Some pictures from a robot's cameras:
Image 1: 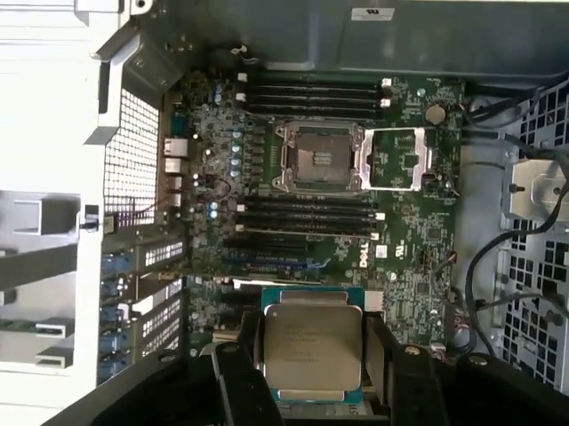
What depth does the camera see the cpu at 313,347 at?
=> about 15.5cm
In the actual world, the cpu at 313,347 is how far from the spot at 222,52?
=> about 29.4cm
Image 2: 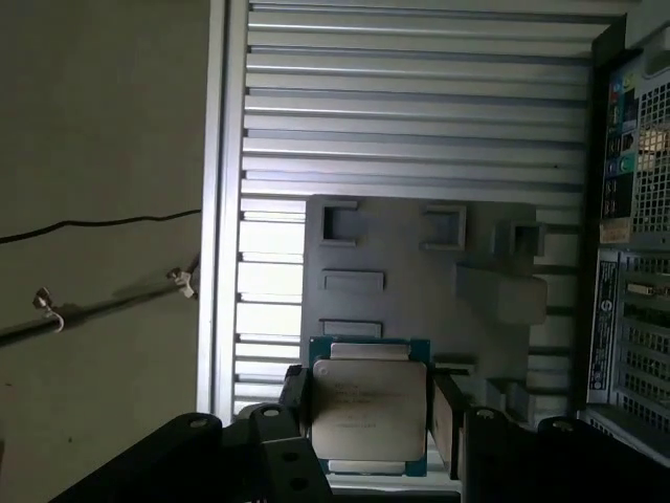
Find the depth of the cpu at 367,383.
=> about 15.4cm
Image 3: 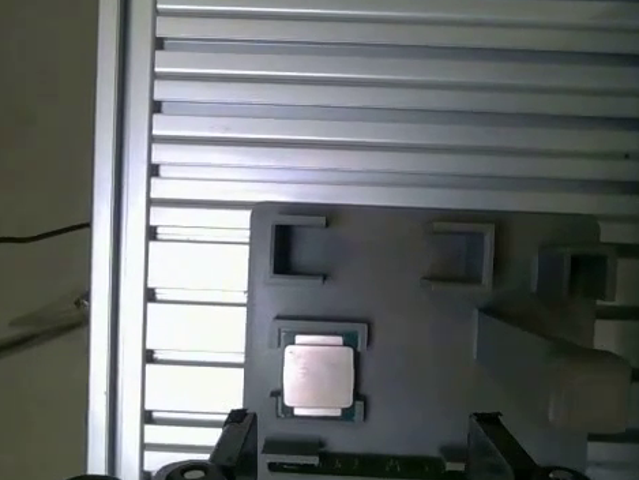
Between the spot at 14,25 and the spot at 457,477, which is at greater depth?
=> the spot at 14,25
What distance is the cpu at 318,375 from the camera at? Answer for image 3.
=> about 31.9cm
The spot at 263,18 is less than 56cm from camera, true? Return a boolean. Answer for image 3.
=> true
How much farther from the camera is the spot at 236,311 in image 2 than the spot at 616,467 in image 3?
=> 6.7cm
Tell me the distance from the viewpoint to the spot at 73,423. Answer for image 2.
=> about 126.0cm
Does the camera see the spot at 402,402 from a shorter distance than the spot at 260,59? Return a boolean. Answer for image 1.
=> true
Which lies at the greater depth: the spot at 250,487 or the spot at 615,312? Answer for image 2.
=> the spot at 615,312
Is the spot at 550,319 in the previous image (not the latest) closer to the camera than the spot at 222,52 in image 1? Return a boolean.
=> false
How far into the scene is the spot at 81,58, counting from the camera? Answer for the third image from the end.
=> about 40.9cm
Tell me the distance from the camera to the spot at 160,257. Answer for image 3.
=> about 34.3cm
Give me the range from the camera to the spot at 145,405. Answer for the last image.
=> about 34.4cm
